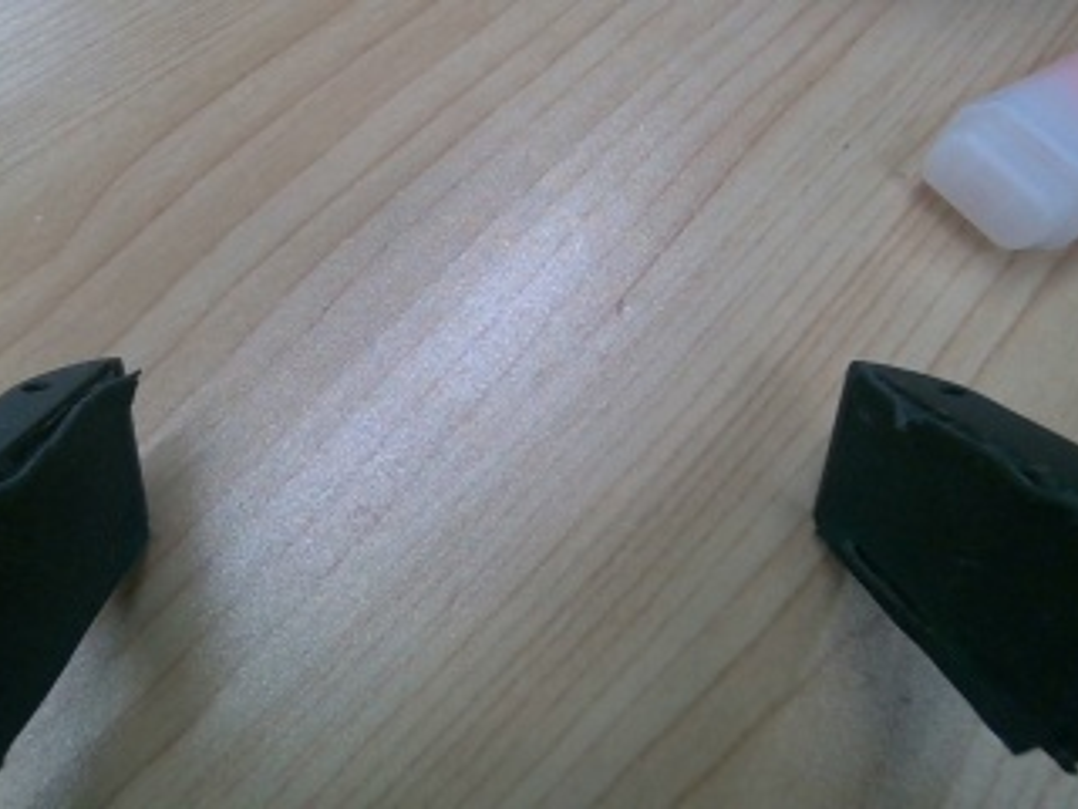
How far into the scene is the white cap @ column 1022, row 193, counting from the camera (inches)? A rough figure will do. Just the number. 4
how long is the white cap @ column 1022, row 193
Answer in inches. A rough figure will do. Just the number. 1
